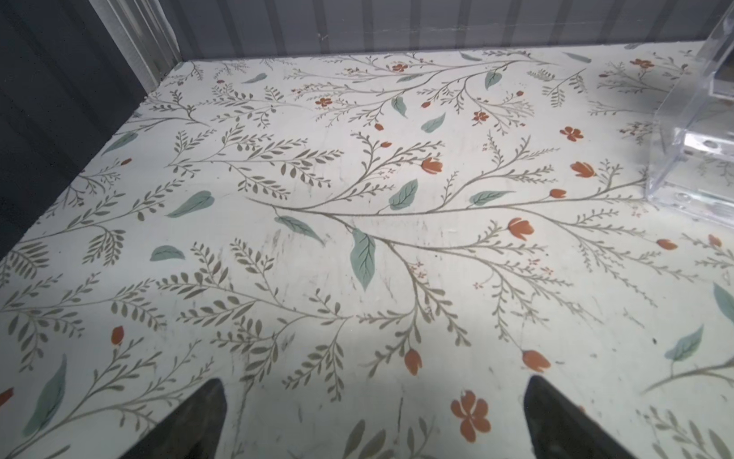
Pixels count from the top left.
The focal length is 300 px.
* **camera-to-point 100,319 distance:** 0.17 m.
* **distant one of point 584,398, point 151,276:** Point 151,276.
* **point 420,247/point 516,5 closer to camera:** Point 420,247.
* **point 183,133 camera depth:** 0.26 m.
